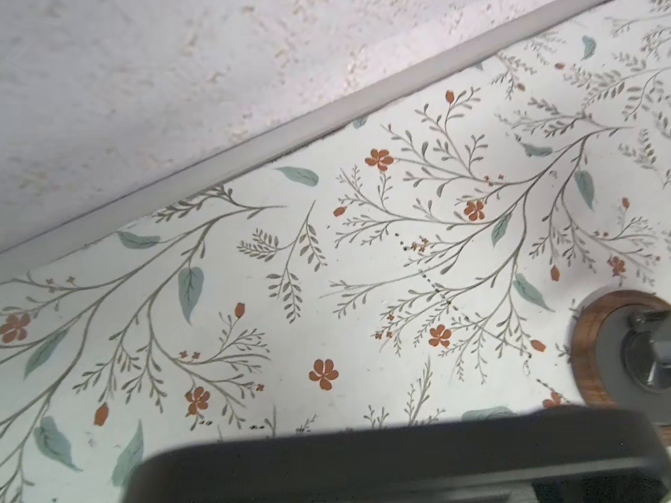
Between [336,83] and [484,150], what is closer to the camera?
[484,150]

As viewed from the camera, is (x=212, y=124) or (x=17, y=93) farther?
(x=212, y=124)

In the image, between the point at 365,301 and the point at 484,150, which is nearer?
the point at 365,301

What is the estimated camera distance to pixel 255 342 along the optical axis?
28.1 centimetres

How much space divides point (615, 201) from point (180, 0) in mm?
305

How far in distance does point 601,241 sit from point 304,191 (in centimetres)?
21.2

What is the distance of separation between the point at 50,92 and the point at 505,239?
274mm

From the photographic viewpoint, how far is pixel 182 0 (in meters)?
0.27

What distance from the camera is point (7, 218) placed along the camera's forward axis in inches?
12.42

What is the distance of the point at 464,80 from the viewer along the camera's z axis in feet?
1.18

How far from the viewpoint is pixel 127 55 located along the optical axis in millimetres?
275

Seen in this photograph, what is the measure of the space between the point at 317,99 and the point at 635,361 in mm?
285

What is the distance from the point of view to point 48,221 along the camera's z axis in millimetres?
331

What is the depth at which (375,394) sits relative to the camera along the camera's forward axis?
0.27 meters

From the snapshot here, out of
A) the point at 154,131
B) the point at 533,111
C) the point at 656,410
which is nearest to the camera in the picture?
the point at 656,410

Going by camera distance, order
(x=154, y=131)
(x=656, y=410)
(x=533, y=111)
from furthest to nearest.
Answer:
(x=533, y=111)
(x=154, y=131)
(x=656, y=410)

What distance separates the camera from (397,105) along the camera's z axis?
348 millimetres

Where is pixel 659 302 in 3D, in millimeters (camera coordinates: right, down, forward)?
(217, 32, 278)

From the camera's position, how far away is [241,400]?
0.881ft

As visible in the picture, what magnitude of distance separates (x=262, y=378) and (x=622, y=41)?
0.39 meters

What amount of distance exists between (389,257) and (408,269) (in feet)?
0.05

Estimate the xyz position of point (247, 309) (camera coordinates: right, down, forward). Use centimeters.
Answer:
(-5.1, 3.4, 28.9)

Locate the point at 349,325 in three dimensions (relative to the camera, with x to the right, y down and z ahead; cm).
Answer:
(1.0, 4.3, 28.4)
